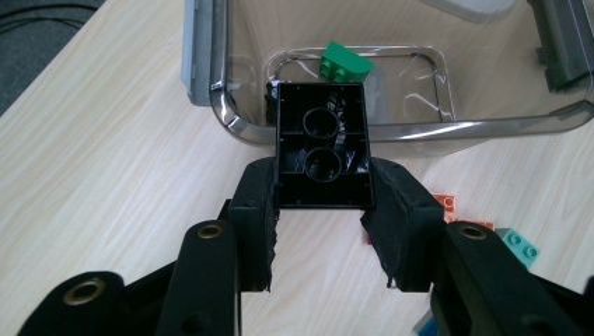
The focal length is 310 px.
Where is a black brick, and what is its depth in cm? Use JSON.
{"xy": [322, 143], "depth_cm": 10.2}
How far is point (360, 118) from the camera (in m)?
0.110
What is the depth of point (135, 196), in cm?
29.7
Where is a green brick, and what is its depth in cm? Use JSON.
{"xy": [343, 60], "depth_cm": 28.9}
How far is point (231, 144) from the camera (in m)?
0.308
